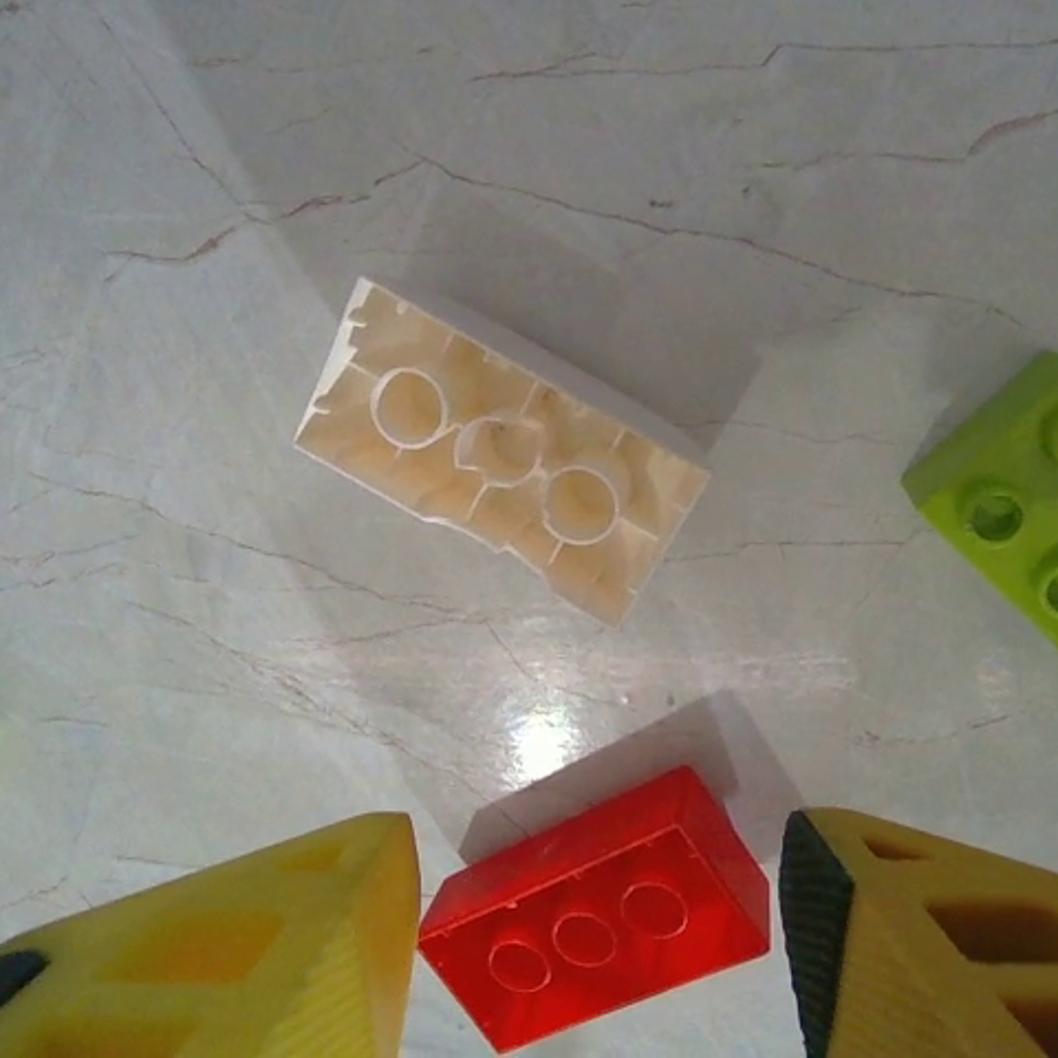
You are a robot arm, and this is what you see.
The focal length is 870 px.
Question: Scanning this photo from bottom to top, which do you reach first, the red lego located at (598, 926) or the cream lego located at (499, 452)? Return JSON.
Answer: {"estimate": "the red lego"}

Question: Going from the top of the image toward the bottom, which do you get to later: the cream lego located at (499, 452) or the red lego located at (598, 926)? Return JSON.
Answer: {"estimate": "the red lego"}

